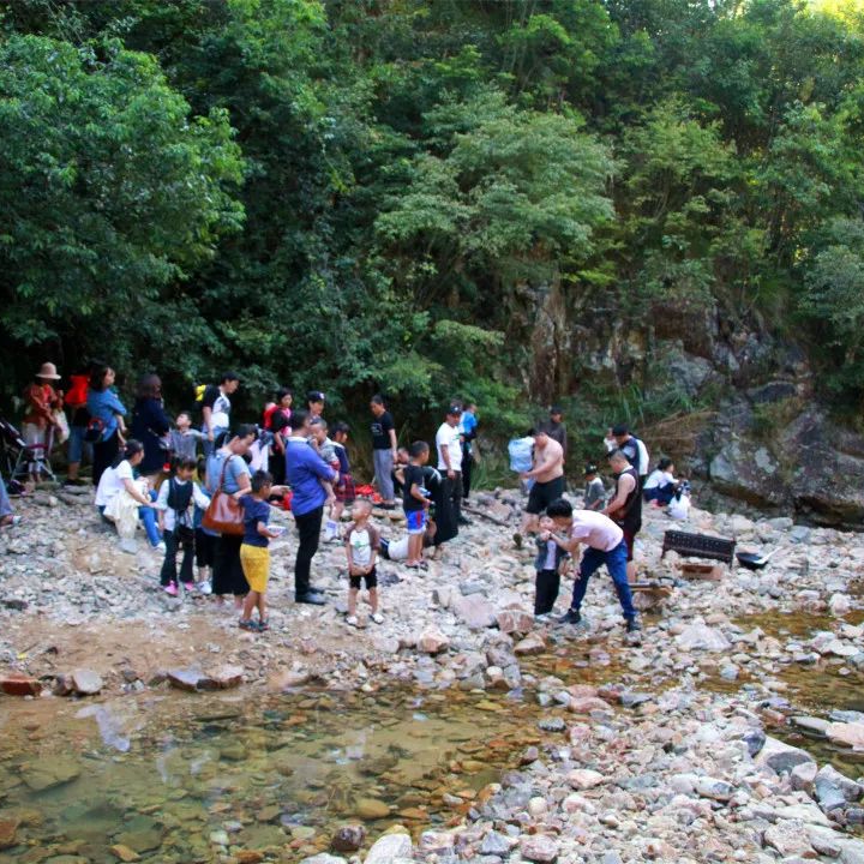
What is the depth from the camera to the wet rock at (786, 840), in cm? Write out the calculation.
Opposite edges: (762, 839), (810, 839)
Real size parallel to the image plane: about 27.7 cm
Size in pixels = 810 - 762 = 48 px
Focal length: about 940 px
Depth = focal length * real size / size in pixels = 940 * 27.7 / 48 = 542.5 cm
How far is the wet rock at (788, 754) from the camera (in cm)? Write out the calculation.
Opposite edges: (763, 743), (814, 763)
Real size parallel to the image plane: about 36.9 cm
Size in pixels = sqrt((814 - 763)^2 + (763 - 743)^2) = 55 px
Depth = focal length * real size / size in pixels = 940 * 36.9 / 55 = 630.7 cm
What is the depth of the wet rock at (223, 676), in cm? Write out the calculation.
Opposite edges: (205, 683), (245, 674)
Real size parallel to the image plane: about 34.6 cm
Size in pixels = sqrt((245 - 205)^2 + (683 - 674)^2) = 41 px
Depth = focal length * real size / size in pixels = 940 * 34.6 / 41 = 793.3 cm
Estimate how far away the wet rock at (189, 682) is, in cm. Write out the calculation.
Opposite edges: (166, 680), (208, 680)
Real size parallel to the image plane: about 35.5 cm
Size in pixels = 208 - 166 = 42 px
Depth = focal length * real size / size in pixels = 940 * 35.5 / 42 = 794.5 cm
